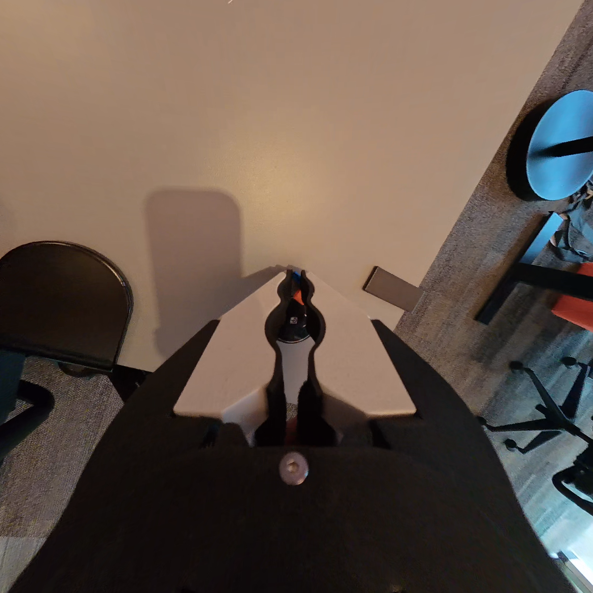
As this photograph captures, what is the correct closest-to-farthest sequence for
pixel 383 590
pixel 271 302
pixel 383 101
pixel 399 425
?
pixel 383 590
pixel 399 425
pixel 271 302
pixel 383 101

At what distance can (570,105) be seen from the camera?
90.0cm

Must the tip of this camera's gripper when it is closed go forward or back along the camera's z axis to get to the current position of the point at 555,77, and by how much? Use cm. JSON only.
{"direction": "forward", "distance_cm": 76.7}

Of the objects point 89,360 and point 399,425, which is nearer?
point 399,425

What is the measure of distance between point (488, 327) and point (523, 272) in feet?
0.99

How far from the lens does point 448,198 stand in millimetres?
163

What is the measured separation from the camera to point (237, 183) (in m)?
0.14

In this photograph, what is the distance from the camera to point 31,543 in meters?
1.08

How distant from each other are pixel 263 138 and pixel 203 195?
44 mm

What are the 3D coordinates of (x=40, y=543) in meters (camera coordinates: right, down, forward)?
(-1.124, 1.085, 1.092)

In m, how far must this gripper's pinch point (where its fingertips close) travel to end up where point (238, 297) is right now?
0.04

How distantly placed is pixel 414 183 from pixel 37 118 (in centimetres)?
19.3

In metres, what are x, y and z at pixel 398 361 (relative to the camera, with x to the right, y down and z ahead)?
(0.032, 0.020, 0.078)

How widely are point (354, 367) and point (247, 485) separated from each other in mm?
42

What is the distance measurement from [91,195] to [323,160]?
12.0cm

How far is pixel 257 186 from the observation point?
13.7 cm

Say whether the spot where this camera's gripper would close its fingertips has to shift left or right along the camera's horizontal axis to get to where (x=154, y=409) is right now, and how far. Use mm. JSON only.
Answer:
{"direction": "left", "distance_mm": 37}

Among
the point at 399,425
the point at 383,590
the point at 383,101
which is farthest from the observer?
the point at 383,101

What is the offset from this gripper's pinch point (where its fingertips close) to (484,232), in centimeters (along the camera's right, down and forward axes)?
(79.8, -25.8, 90.7)

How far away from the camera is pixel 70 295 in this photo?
130 millimetres

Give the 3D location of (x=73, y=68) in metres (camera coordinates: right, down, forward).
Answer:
(-0.096, -0.098, 0.107)

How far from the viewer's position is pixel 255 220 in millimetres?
143

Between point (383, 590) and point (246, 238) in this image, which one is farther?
point (246, 238)

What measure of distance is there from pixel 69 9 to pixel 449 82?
0.18m

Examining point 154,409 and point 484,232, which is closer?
point 154,409

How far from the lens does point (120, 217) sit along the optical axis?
12.8cm

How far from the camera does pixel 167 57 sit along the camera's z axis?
0.11 meters
